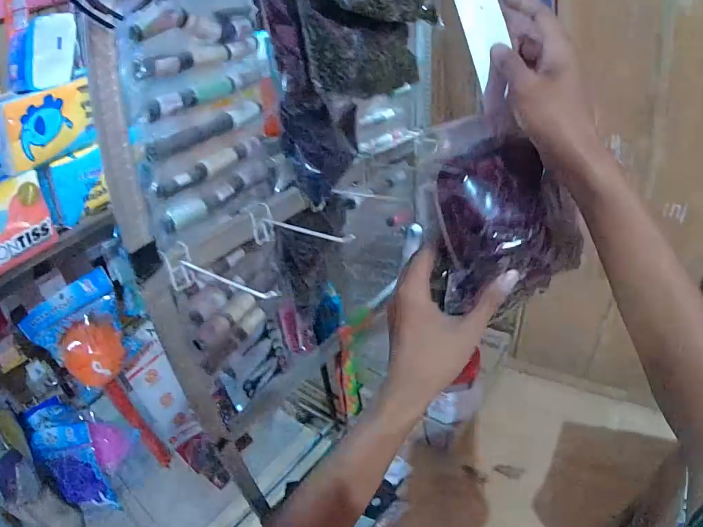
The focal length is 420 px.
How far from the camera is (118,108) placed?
0.306 meters

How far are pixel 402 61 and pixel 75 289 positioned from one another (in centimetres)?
56.6

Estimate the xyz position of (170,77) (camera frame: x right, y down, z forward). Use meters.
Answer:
(-0.175, -0.169, 0.342)

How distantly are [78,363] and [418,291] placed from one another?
1.833 feet

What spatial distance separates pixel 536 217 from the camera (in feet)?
0.993

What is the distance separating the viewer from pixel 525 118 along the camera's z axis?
0.850ft

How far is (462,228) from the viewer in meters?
0.304

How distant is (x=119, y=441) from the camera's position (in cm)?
68.3

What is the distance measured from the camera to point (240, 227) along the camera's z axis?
0.498m

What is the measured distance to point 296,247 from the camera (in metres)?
0.576

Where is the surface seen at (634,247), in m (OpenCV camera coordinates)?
(0.186, -0.007, 0.234)

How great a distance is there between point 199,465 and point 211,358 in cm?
66.1

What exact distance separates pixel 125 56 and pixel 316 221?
0.338 metres

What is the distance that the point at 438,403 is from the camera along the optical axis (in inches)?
26.58

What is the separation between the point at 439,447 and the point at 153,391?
619mm

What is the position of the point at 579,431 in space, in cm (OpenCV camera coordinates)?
(46.9, 36.9, 74.9)

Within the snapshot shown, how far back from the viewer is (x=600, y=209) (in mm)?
247
